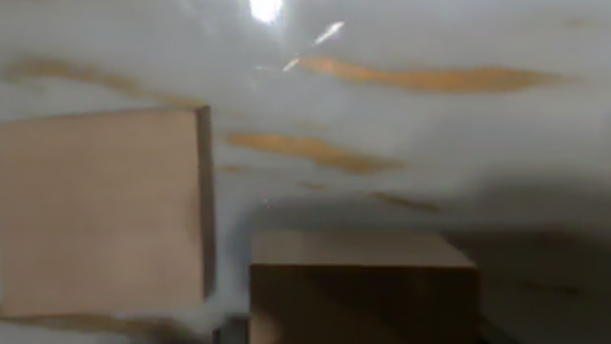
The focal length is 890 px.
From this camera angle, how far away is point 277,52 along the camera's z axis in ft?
0.837

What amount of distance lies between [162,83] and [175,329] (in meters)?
0.074

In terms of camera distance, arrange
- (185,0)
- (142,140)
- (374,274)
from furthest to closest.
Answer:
(185,0) → (142,140) → (374,274)

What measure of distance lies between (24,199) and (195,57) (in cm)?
7.0

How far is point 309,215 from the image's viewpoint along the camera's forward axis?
0.859 feet

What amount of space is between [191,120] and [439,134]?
8.3 cm

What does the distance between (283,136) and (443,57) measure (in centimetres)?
5.0

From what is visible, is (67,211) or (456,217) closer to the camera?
(67,211)

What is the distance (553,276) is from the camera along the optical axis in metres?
0.267

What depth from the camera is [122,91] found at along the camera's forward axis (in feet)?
0.838

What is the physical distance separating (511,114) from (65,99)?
12.8 centimetres

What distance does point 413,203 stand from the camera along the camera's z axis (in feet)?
0.861

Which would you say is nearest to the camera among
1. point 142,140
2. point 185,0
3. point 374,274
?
point 374,274

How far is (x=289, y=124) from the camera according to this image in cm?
25.8

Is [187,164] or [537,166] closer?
[187,164]

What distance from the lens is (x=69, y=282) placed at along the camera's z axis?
0.698ft

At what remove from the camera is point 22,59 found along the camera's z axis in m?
0.253

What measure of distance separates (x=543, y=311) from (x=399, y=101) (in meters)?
0.073

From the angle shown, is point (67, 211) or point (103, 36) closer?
point (67, 211)

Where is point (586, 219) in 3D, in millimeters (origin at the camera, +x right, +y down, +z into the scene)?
(79, 13, 265)

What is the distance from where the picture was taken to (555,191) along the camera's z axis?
263mm

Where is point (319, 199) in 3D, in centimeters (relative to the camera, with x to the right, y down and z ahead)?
(0.4, 0.8, 26.1)

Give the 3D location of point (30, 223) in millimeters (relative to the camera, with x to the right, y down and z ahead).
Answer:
(-67, 13, 210)
